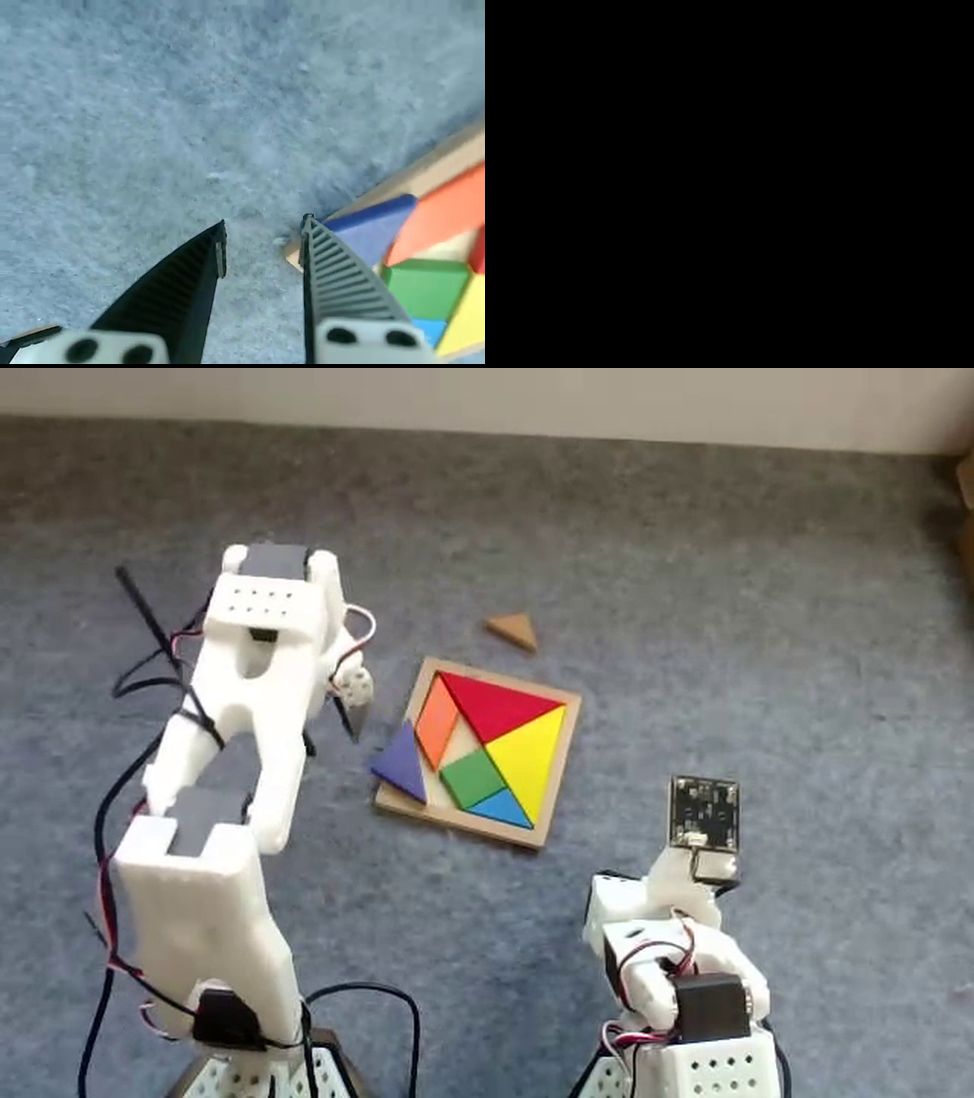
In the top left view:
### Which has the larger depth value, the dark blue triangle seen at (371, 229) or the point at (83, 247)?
the point at (83, 247)

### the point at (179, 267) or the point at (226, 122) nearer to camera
the point at (179, 267)

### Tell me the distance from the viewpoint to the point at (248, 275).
18.9 centimeters

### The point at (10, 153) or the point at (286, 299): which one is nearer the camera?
the point at (10, 153)

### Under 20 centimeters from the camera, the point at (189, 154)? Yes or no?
yes

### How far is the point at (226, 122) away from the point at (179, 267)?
6.5 centimeters

